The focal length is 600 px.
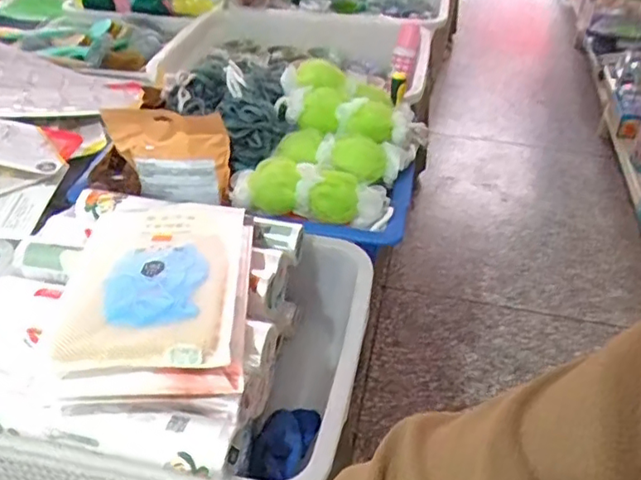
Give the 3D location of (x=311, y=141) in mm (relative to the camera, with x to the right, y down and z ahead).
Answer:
(-13, -147, 900)

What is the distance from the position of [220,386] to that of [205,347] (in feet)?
0.117

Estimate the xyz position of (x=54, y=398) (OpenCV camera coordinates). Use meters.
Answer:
(-0.248, 0.148, 0.558)

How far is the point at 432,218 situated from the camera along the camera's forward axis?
1.865m

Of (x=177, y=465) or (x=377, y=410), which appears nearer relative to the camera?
(x=177, y=465)

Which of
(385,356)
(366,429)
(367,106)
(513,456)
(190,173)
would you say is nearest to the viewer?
(513,456)

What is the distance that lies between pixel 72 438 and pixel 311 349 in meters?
0.358

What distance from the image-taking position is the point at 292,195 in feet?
2.678

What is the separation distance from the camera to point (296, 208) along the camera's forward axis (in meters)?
0.824

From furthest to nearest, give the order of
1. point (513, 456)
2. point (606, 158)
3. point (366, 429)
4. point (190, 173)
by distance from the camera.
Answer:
point (606, 158)
point (366, 429)
point (190, 173)
point (513, 456)

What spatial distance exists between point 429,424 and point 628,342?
0.129 m

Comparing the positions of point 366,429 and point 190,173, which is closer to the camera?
point 190,173

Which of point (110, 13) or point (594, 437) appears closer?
point (594, 437)

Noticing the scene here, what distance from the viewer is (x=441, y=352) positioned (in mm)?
1427

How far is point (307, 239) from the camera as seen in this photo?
2.582ft

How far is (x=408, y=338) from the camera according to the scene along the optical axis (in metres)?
1.460

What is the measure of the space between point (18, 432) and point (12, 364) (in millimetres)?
71

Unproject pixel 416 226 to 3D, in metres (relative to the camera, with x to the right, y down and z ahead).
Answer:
(0.291, -0.041, 1.810)

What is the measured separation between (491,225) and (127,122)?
4.507 feet

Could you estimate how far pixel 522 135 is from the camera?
2274 mm

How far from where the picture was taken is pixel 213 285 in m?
0.581

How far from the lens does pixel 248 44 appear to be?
1.330 m

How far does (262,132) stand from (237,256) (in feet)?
1.036
